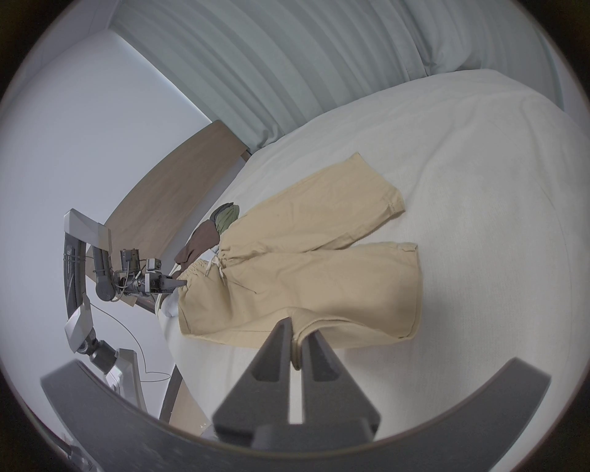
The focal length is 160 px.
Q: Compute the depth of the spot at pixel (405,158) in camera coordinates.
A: 248mm
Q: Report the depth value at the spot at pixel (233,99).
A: 958mm
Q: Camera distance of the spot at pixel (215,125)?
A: 1120mm
